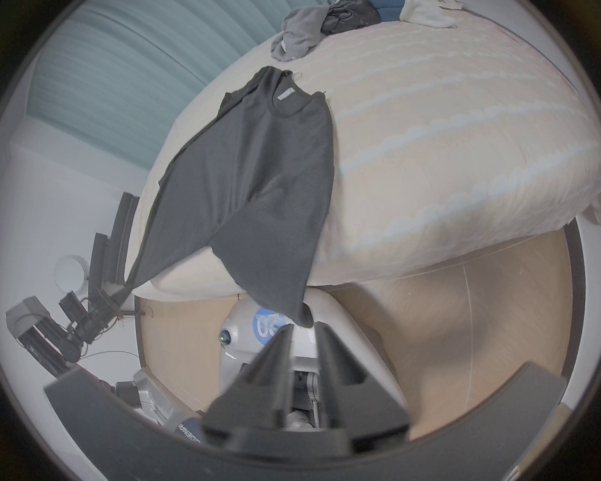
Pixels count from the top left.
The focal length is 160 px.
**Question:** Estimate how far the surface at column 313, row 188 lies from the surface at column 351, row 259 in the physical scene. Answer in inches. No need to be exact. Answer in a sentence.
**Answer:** Going straight from the surface at column 351, row 259 to the surface at column 313, row 188 covers 3 inches.

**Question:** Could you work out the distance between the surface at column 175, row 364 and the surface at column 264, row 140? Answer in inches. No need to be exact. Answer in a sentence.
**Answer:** The estimated distance from the surface at column 264, row 140 to the surface at column 175, row 364 is 66 inches.

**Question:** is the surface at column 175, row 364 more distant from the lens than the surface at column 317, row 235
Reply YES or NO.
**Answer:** YES

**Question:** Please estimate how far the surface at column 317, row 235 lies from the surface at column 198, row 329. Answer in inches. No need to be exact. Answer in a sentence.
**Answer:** The Euclidean distance from the surface at column 317, row 235 to the surface at column 198, row 329 measures 44 inches.

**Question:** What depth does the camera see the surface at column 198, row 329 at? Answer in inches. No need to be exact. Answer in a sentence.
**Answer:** In this image, the depth of the surface at column 198, row 329 is roughly 33 inches.

